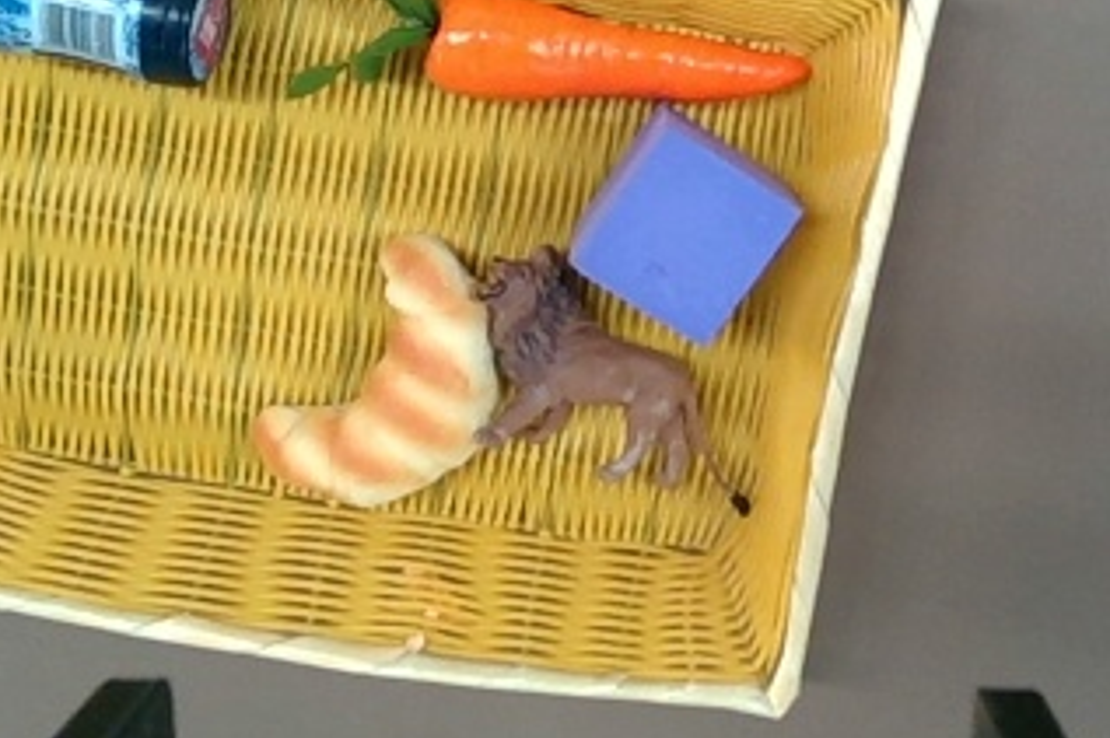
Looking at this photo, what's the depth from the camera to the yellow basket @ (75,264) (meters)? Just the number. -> 0.552
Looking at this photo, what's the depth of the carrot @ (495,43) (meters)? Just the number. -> 0.501
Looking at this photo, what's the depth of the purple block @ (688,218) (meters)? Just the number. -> 0.487
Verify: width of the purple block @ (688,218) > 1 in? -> Yes.
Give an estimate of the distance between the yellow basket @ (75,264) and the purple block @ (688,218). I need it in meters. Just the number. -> 0.259
